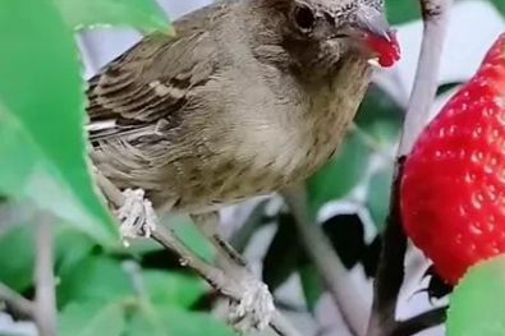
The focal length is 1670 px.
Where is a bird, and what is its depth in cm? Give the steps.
Pixel: (240, 90)
Opposite edges: (100, 174), (384, 8)
Size in the image = sqrt((384 - 100)^2 + (174 - 8)^2) = 329 px
Physical size ≈ 7.8 cm
Distance from the camera = focal length * physical size / size in the image = 1670 * 7.8 / 329 = 39.6 cm
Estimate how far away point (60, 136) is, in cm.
23.2
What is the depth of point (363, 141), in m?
0.499
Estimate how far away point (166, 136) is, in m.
0.405
